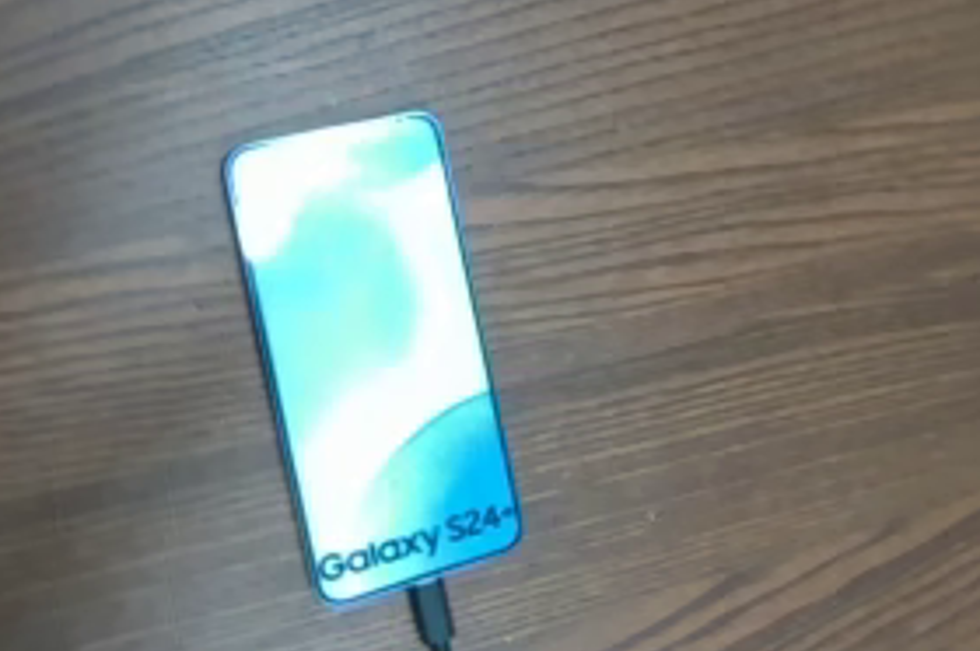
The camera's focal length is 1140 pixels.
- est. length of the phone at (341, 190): 15.7 cm
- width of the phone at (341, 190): 7.3 cm
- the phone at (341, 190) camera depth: 38.9 cm
